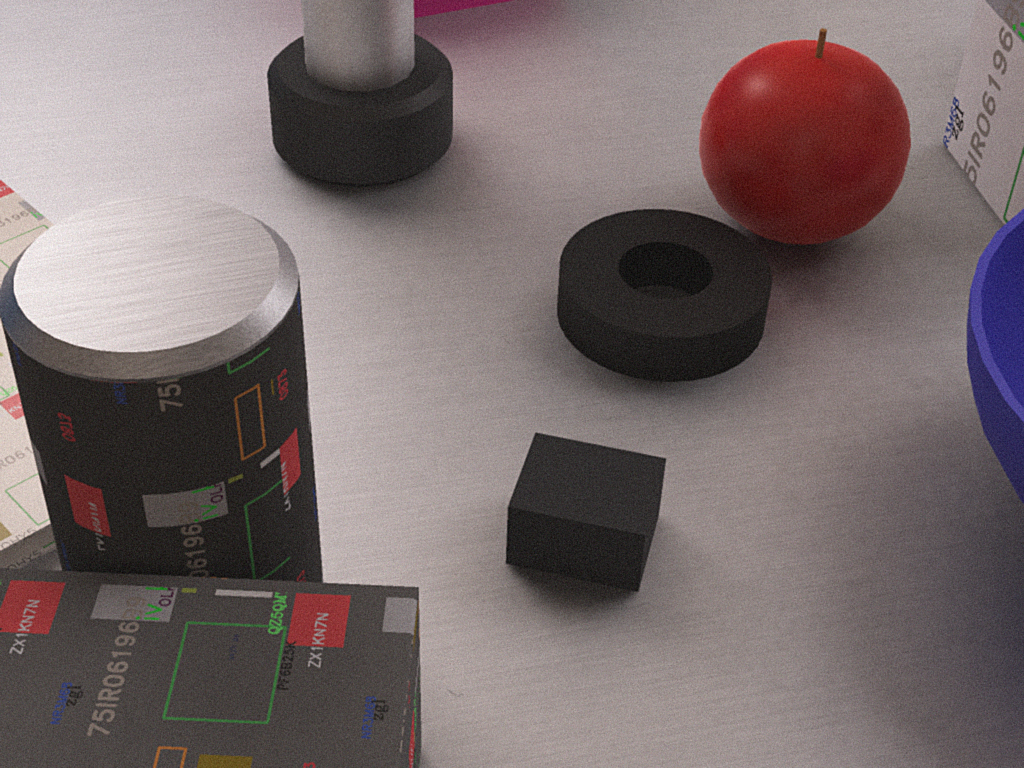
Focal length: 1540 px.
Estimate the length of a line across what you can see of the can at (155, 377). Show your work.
Real size ~ 8.9 cm
Endpoints: (141, 196), (171, 575)
Size in the image = sqrt((171 - 141)**2 + (575 - 196)**2) = 380 px
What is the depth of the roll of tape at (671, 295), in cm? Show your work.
Real size ~ 6.9 cm
Endpoints: (558, 283), (767, 306)
Size in the image = sqrt((767 - 558)**2 + (306 - 283)**2) = 210 px
Depth = focal length * real size / size in the image = 1540 * 6.9 / 210 = 50.6 cm
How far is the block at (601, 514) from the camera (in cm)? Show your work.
Real size ~ 4.1 cm
Endpoints: (512, 495), (655, 526)
Size in the image = sqrt((655 - 512)**2 + (526 - 495)**2) = 146 px
Depth = focal length * real size / size in the image = 1540 * 4.1 / 146 = 43.2 cm
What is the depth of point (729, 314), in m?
0.503
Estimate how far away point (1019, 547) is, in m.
0.454
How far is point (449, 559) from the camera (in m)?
0.444
